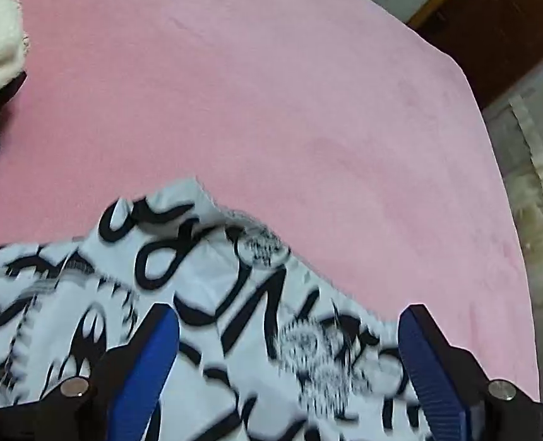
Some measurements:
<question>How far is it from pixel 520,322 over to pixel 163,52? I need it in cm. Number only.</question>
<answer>88.9</answer>
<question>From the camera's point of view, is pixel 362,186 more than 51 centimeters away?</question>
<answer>Yes</answer>
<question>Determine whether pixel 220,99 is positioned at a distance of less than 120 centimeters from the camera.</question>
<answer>Yes</answer>
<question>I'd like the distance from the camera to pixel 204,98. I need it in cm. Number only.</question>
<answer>57.5</answer>
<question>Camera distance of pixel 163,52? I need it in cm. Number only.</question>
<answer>58.2</answer>
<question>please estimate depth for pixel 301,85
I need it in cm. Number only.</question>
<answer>72.2</answer>
